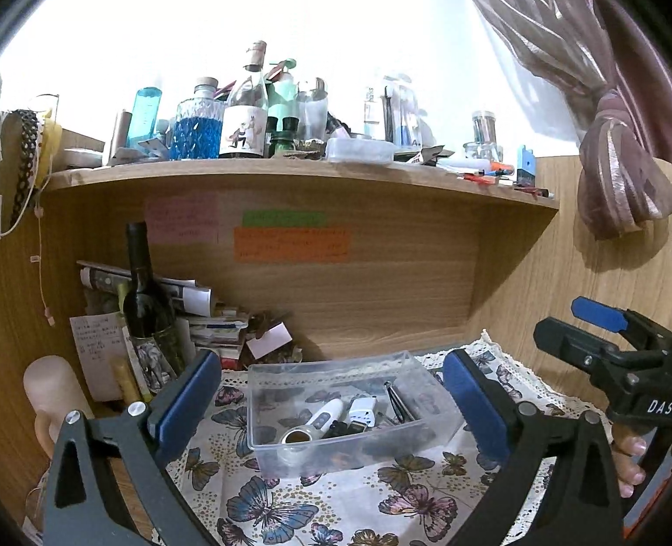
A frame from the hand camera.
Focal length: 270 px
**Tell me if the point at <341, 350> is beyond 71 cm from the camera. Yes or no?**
No.

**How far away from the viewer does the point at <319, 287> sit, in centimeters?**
Roughly 49.9 cm.

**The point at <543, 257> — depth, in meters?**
The depth is 0.376 m.

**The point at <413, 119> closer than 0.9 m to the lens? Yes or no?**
Yes.

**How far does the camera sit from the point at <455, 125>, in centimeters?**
Estimated at 50.2 cm.

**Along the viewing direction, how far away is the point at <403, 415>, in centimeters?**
About 35.5 cm from the camera.

